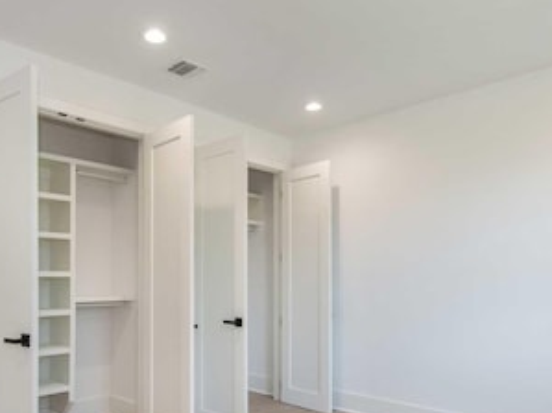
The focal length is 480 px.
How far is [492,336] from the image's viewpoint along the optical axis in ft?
12.4

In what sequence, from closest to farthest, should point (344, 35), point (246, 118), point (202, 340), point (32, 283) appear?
point (32, 283) → point (344, 35) → point (202, 340) → point (246, 118)

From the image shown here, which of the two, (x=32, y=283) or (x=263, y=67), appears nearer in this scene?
(x=32, y=283)

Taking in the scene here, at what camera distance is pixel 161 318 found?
3.45 m

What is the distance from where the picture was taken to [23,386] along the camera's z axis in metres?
2.37

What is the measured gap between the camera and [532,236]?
3.71 meters

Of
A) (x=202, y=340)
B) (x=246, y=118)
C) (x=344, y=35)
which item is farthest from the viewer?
(x=246, y=118)

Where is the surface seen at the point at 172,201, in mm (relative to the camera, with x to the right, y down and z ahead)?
(-771, -15, 3462)

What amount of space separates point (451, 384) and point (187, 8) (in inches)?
135

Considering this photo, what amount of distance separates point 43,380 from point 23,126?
2.16 meters

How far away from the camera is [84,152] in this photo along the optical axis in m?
4.19

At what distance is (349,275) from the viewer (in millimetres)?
4702

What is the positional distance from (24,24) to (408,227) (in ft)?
10.9

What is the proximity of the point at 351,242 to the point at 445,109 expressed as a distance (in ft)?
4.66

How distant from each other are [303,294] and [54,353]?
2.41 meters

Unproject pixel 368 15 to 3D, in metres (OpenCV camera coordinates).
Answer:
(0.52, -1.09, 3.03)

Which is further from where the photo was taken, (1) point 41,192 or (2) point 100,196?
(2) point 100,196

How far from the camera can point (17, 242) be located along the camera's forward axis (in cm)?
252

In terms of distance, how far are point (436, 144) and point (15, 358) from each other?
362 cm

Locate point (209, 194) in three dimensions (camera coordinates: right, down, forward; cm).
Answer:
(-58, -8, 405)

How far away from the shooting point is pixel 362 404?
438cm

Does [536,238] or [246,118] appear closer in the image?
[536,238]

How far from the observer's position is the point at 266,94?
4172 mm
